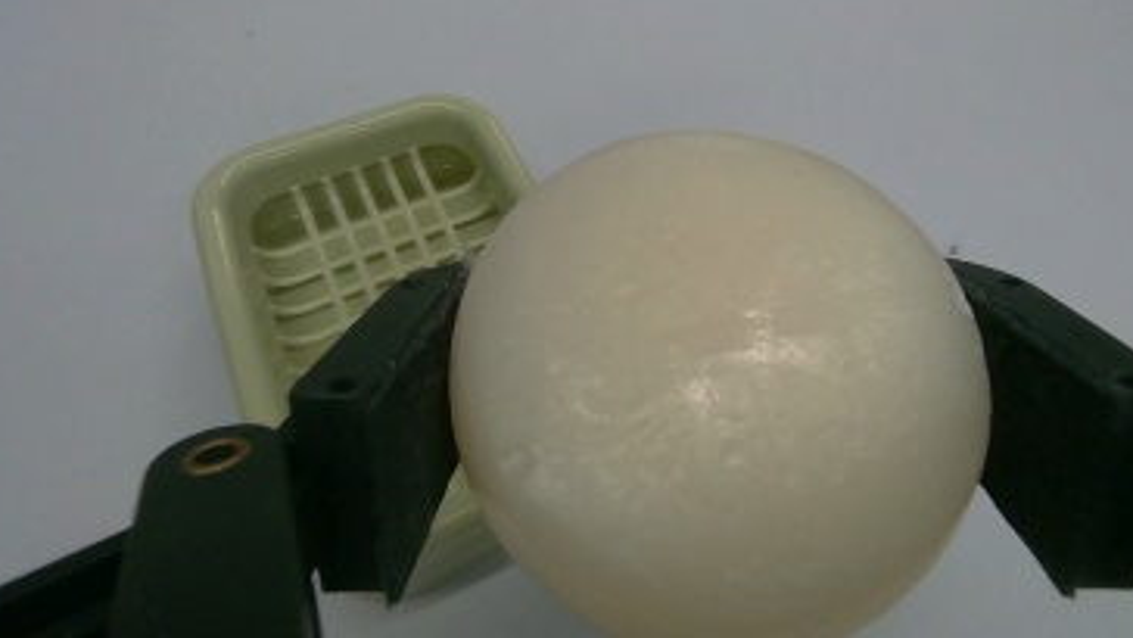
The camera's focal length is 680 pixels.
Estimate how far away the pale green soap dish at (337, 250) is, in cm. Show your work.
Physical size ≈ 8.9 cm
Opposite edges: (219, 321), (468, 100)
Apparent size = √((468 − 219)² + (321 − 100)²) = 333 px
Depth = focal length × physical size ÷ apparent size = 680 × 8.9 ÷ 333 = 18.2 cm
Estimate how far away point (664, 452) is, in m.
0.067
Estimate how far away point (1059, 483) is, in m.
0.074
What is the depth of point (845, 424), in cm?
6.8
